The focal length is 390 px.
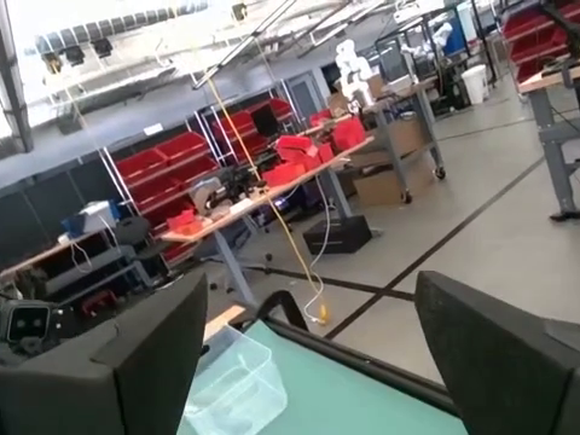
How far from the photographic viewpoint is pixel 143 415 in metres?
0.066

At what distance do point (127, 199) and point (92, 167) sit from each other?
0.531m

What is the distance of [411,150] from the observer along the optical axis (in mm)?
3693

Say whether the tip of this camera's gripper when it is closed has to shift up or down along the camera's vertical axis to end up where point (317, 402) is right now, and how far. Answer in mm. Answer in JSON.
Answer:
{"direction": "down", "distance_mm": 231}

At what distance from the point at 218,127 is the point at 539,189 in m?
3.222

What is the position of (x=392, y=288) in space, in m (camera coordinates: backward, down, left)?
(-2.391, 0.428, -0.614)

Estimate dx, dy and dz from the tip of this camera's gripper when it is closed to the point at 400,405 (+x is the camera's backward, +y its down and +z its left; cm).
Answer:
(-35.6, 20.3, -12.5)

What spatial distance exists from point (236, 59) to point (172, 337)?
5.037 m

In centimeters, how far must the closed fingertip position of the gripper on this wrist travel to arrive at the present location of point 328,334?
220.6

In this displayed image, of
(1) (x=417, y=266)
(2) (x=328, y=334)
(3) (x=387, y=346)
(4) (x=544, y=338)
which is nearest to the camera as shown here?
(4) (x=544, y=338)

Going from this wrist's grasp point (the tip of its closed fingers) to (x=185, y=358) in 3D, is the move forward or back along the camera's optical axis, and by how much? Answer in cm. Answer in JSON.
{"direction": "back", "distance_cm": 2.4}

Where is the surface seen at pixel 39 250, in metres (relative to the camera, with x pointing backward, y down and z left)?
(-3.728, 0.329, 2.482)

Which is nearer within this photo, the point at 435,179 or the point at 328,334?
the point at 328,334

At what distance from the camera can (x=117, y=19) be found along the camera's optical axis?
3771 mm

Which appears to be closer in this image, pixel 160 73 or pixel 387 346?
pixel 387 346

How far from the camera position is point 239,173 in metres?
2.918

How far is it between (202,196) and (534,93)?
6.846 feet

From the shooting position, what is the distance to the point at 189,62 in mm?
4529

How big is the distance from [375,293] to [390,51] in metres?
3.437

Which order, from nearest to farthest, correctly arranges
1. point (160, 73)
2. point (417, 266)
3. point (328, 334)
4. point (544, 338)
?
point (544, 338) → point (328, 334) → point (417, 266) → point (160, 73)

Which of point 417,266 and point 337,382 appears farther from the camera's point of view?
point 417,266

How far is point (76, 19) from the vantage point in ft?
11.525

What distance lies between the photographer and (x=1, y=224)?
11.965ft

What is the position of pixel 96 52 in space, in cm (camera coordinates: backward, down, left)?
(-410.3, -178.0, 209.4)

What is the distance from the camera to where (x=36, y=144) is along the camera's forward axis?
12.919 ft

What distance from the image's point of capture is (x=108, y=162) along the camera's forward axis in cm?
402.7

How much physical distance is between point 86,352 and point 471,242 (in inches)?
107.47
